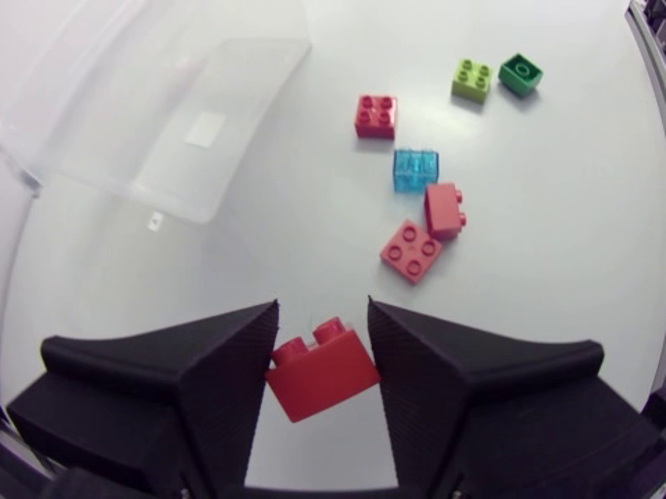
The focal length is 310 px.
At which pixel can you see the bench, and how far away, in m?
(586, 305), 0.181 m

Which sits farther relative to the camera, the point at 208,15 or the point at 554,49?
the point at 208,15

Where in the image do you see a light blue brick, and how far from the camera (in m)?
(414,169), 0.202 m

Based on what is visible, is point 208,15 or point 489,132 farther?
point 208,15

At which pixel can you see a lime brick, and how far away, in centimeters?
(471, 79), 21.9 centimeters

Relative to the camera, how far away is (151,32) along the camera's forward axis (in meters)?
0.386

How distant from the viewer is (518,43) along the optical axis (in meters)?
0.237

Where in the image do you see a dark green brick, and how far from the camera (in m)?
[518,72], 0.212 m

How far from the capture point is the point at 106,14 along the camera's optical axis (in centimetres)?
35.8

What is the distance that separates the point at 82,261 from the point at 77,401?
0.369 metres

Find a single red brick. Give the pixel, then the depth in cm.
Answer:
(375, 114), 22.9 cm

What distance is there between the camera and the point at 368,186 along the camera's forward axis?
23.8 centimetres

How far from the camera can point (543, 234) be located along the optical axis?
0.659ft

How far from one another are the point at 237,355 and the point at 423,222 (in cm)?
18.3

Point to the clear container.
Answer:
(154, 118)

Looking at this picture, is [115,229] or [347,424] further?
[115,229]

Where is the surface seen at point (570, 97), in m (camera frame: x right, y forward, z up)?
(0.234, 0.214, 0.141)

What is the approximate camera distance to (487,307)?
201mm

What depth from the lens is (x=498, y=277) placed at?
20.3 cm

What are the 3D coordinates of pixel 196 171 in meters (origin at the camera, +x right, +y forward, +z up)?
(-0.133, 0.279, 0.075)

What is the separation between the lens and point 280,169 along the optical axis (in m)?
0.258

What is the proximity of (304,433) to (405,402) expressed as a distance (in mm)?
175

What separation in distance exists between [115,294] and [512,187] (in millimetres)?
384
